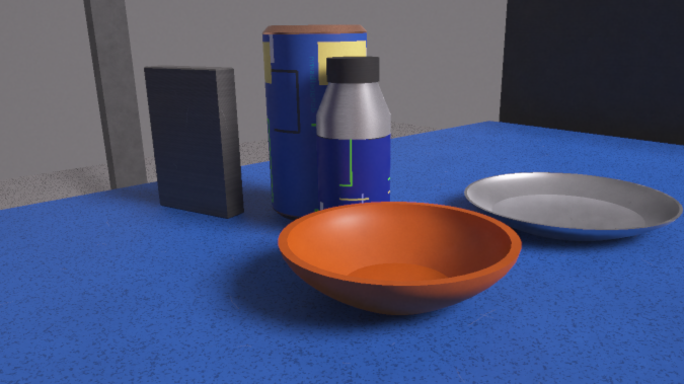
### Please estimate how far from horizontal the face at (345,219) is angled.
60°.

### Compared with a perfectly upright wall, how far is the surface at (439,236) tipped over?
47°.

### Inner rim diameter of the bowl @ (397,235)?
103 millimeters.

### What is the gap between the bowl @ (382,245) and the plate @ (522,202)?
38 millimeters.

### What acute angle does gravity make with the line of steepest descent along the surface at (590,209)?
90°.

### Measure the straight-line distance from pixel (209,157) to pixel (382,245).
140 millimeters.

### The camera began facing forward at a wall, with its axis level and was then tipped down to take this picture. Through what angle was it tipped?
16°.

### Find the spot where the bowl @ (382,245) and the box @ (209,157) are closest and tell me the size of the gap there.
97 millimeters.

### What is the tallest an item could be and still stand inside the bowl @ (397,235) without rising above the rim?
25 millimeters.

